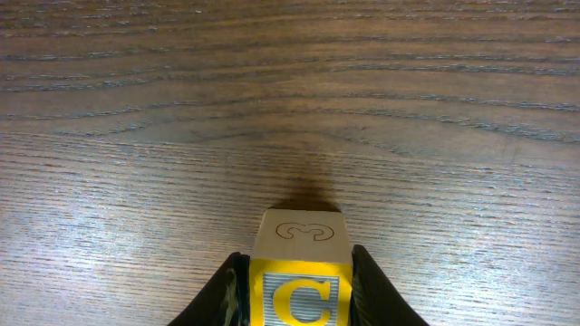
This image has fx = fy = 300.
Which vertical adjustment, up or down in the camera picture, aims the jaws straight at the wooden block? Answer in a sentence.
Judging by the wrist camera, the tool tip reaches alignment with the wooden block by moving up.
